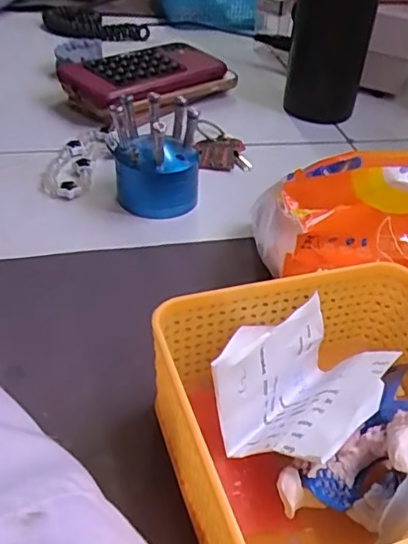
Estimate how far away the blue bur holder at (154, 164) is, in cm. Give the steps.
Opposite edges: (154, 93), (154, 219)
Physical size ≈ 9.0 cm
Apparent size = 219 - 93 = 126 px
Focal length ≈ 560 px
Depth = focal length × physical size / apparent size = 560 × 9.0 / 126 = 40.0 cm
